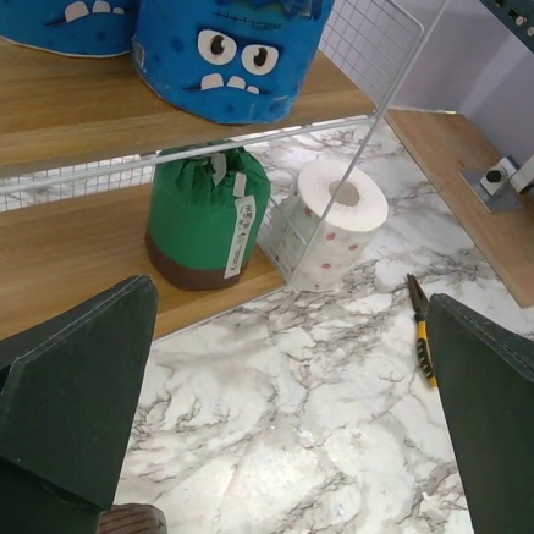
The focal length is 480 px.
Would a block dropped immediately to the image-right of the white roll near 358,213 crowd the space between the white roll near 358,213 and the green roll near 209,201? No
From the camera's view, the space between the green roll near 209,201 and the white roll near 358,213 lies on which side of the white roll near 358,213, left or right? Left
